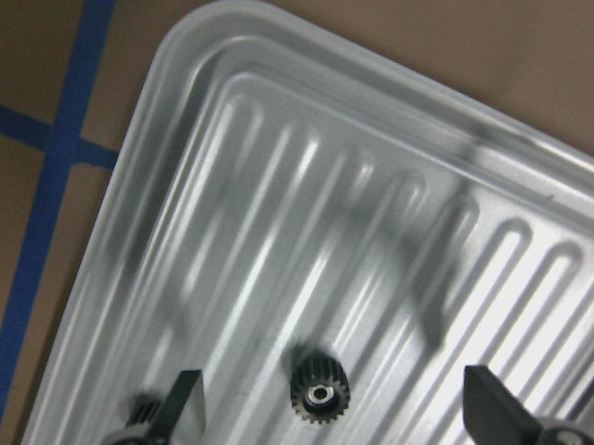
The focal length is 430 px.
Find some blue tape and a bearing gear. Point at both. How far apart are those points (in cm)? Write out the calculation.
Blue tape: at (87, 48), depth ≈ 14.3 cm
Bearing gear: at (320, 393), depth ≈ 16.1 cm
Offset in the image plane ≈ 14.5 cm
Depth offset = 16.1 - 14.3 = 1.8 cm
Total distance = √(offset in the image plane² + depth offset²) = √(14.5² + 1.8²) = 14.6 cm
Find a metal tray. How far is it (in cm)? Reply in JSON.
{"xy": [308, 195], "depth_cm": 15.0}
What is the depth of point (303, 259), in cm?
15.5
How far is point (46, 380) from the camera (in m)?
0.164
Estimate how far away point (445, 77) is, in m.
0.141
